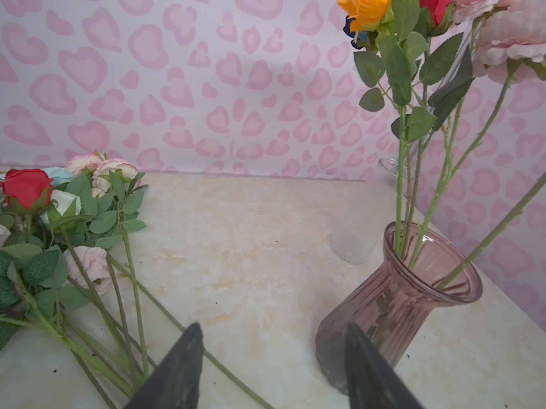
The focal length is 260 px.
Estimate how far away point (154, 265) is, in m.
0.414
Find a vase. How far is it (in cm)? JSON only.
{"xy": [393, 301], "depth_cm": 27.0}
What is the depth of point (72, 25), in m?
0.441
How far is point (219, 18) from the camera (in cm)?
50.6
